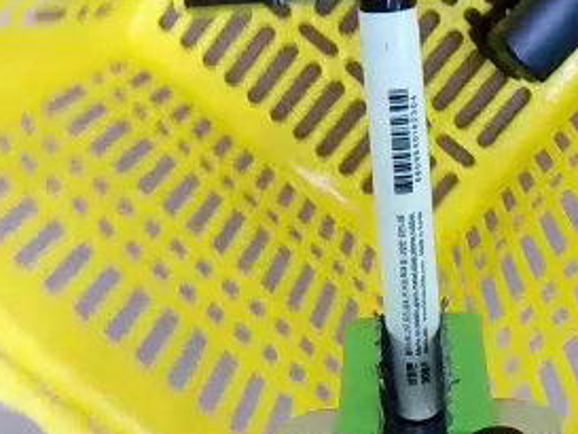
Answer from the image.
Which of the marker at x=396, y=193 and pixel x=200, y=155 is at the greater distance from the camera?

pixel x=200, y=155

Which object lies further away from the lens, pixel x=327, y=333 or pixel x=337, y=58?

pixel x=337, y=58

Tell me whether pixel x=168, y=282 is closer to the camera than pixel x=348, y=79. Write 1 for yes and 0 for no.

1

